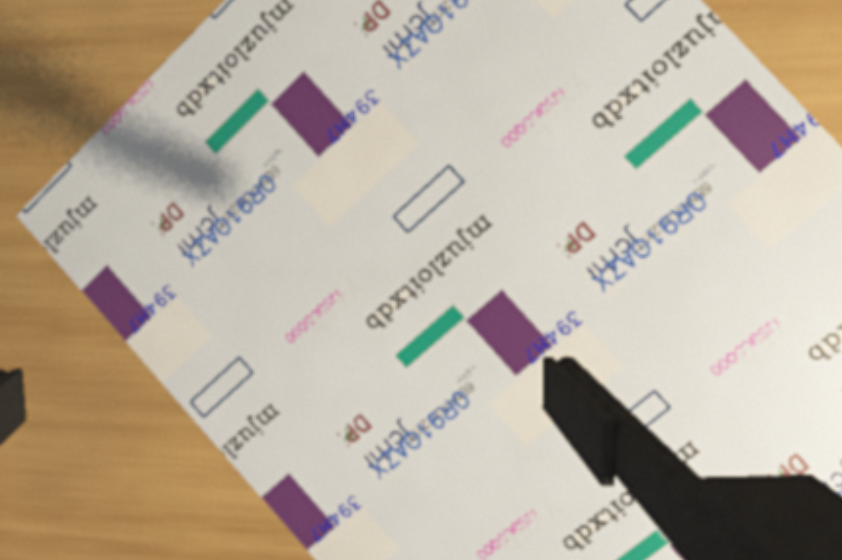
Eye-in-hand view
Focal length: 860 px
Which direction, up or down in its own view, must the hand go to point right at the sheet of paper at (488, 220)? Answer: Up
Exercise: find the lateral displacement from the fingertips to the sheet of paper. Answer: 0.060 m right
sideways move needed to align with the surface at (435, 449)? Answer: 0.044 m right
Would you say the end effector should go up or down, in its camera view, to point directly at the surface at (435, 449)? Answer: Down
Forward gap along the gripper's axis between gripper tips and the sheet of paper? Answer: Around 0.107 m
